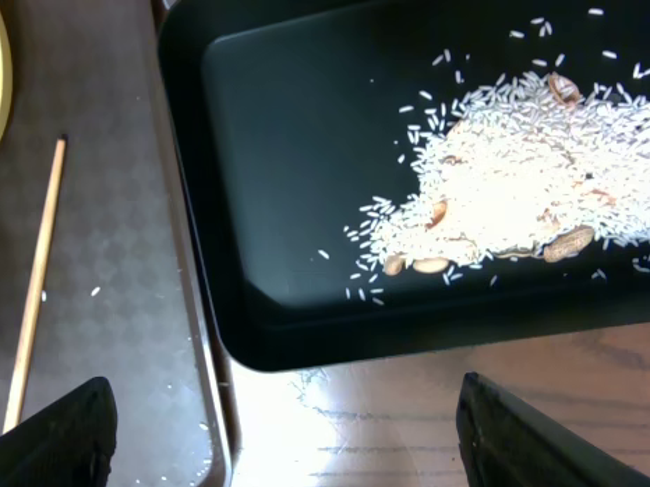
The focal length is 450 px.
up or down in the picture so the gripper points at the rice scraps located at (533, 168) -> up
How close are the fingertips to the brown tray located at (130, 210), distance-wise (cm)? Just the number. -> 19.9
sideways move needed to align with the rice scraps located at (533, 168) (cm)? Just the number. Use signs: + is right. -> 13.3
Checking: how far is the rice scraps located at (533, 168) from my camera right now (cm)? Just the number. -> 23.5
